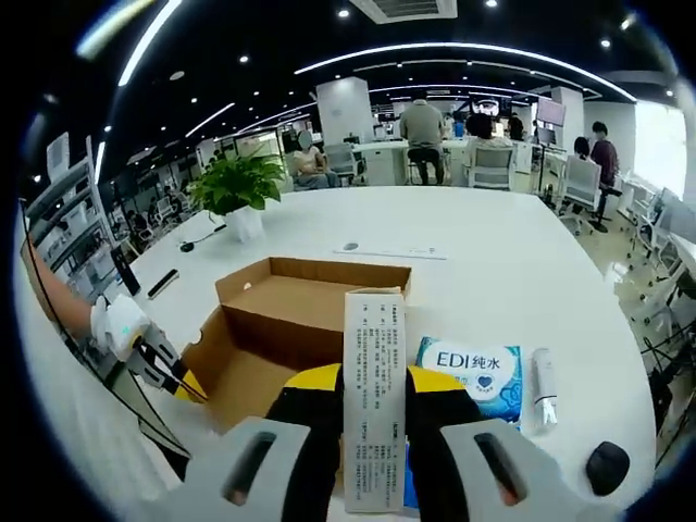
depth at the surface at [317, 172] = 2.83 meters
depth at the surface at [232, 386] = 0.28 meters
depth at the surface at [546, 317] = 0.31 meters
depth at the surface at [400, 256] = 0.53 meters
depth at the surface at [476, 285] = 0.41 meters
